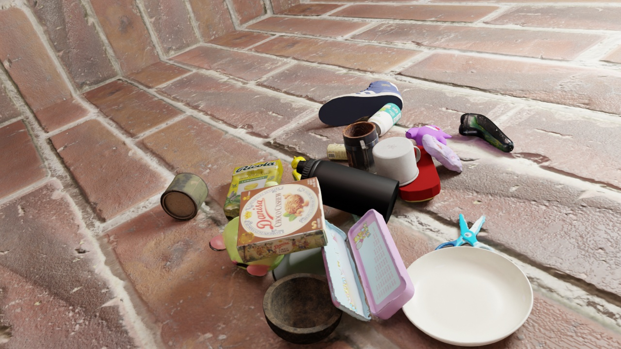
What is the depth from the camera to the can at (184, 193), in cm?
104.1
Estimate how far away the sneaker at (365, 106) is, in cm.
126.1
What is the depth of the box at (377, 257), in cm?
71.3
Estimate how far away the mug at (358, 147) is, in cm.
98.5
